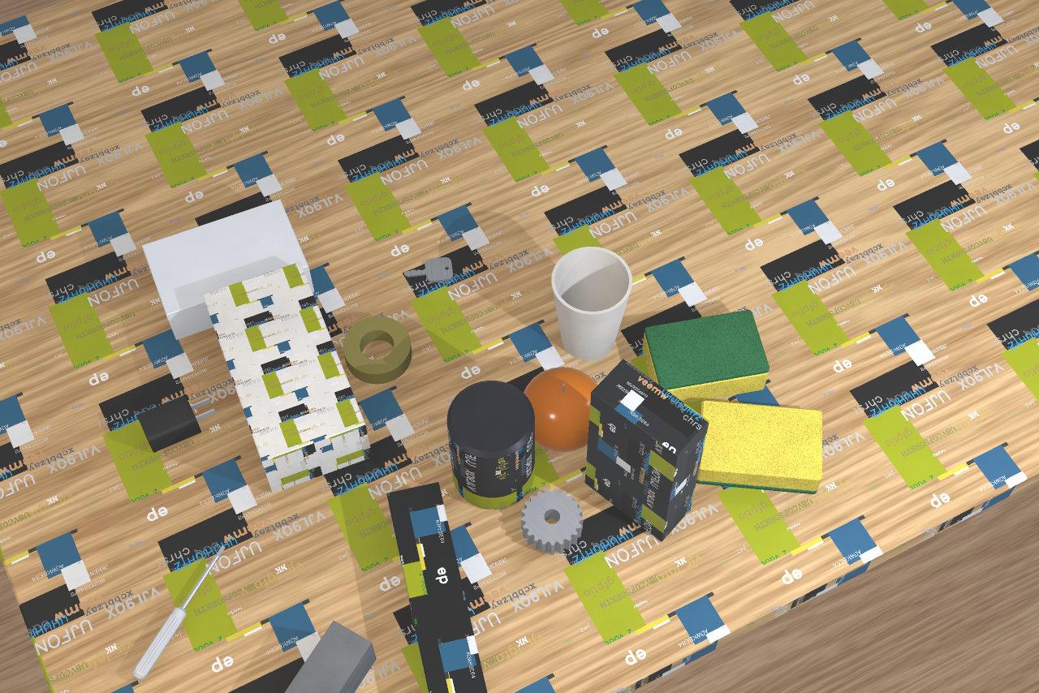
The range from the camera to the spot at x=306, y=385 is 4.4 feet.
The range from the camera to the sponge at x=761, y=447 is 4.4 feet.
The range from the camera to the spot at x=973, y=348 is 4.7 feet.
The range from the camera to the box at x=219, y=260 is 4.7 feet.
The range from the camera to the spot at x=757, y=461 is 4.4 feet.
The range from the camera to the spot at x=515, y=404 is 4.2 feet.
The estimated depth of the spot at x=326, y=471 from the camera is 4.5 feet.
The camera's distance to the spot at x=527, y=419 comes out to 4.1 feet.
